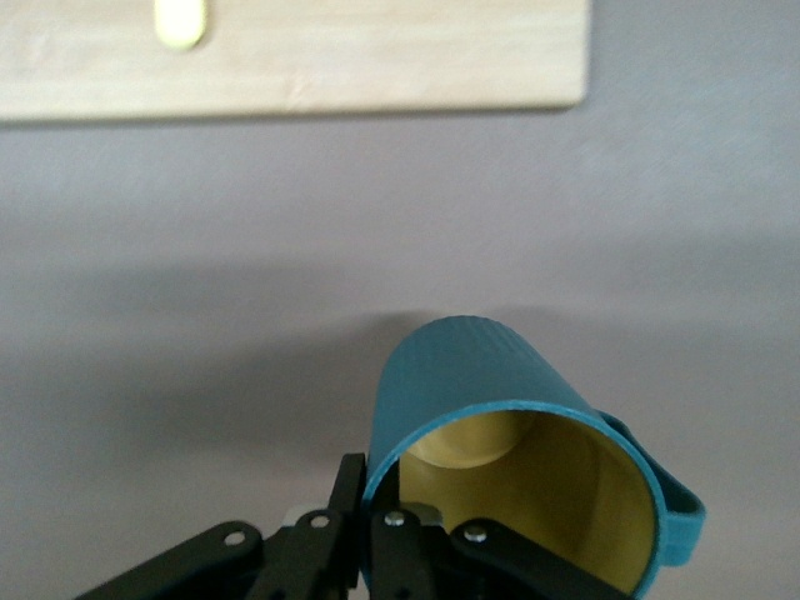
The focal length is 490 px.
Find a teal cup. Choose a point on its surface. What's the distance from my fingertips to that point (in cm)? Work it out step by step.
Where the fingertips would meet: pixel (371, 478), depth ~ 16.4 cm
Teal cup: pixel (488, 436), depth ~ 21.5 cm
Forward = object depth - fingertip depth = 21.5 - 16.4 = 5.1 cm
Right of the fingertips ~ 4.9 cm
Down from the fingertips ~ 0.0 cm
Total distance = sqrt(forward**2 + right**2 + down**2) = sqrt(5.1**2 + 4.9**2 + 0.0**2) = 7.1 cm
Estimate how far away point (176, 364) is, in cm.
27.8
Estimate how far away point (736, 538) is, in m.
0.295
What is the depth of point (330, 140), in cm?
25.4
